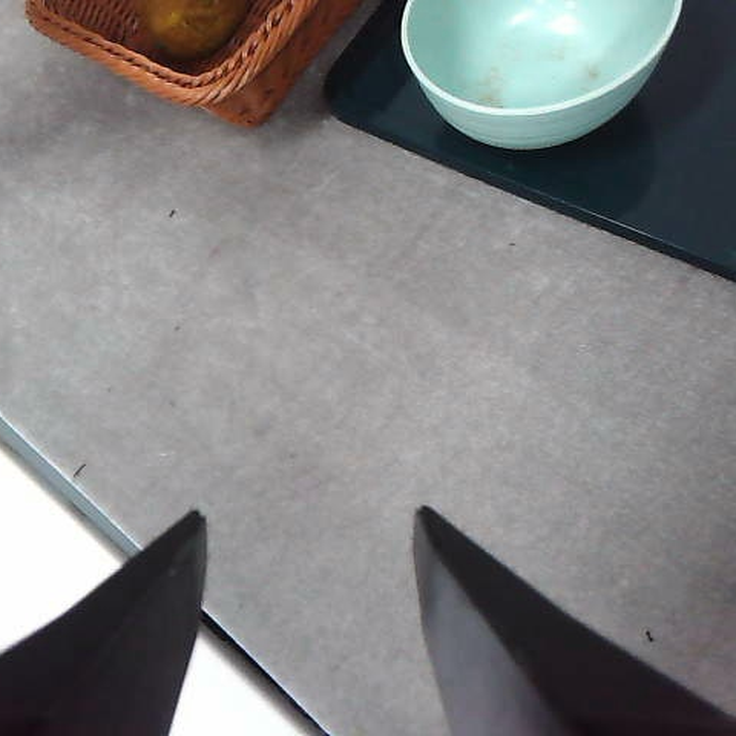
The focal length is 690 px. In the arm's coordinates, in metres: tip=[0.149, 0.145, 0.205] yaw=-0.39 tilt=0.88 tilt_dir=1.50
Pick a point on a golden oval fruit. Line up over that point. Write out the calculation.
Golden oval fruit: at (187, 23)
Going straight down, the gripper lands at: (464, 627)
Error right in the image: about -0.123 m
Error up in the image: about 0.328 m
Image right, in the arm's axes = (cos(yaw), sin(yaw)) = (cos(-0.39), sin(-0.39)) = (0.925, -0.380)
Image up, in the arm's axes = (-sin(yaw), cos(yaw)) = (0.380, 0.925)
Move = error right * image right + error up * image up = -0.123 * (0.925, -0.380) + 0.328 * (0.380, 0.925) = (0.011, 0.350) m
New position = tip + move = (0.149, 0.145) + (0.011, 0.350) = (0.160, 0.495) m
Length of the move = sqrt(0.011^2 + 0.350^2) = 0.350 m
Lined up to begin with (within 0.02 m)? 0.350 >= 0.02, so no
